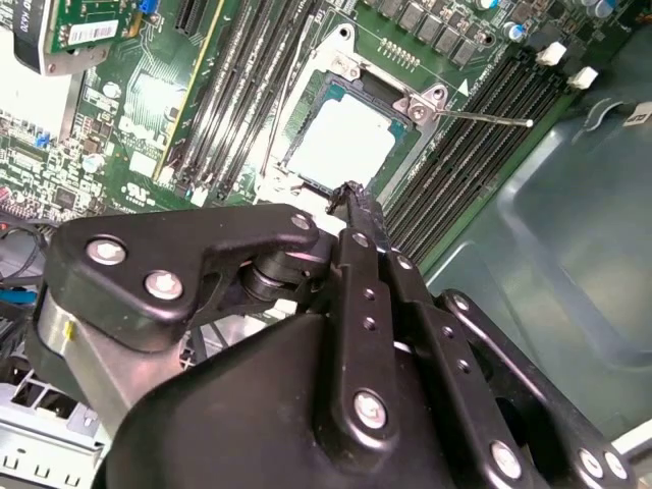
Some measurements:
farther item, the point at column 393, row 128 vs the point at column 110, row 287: The point at column 393, row 128.
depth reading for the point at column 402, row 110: 210 millimetres.
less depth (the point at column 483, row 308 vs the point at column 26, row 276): The point at column 483, row 308.
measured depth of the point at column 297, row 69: 202 millimetres.
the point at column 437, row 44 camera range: 190 millimetres.
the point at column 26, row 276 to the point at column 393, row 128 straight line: 245 millimetres.
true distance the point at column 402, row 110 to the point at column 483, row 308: 110 millimetres.
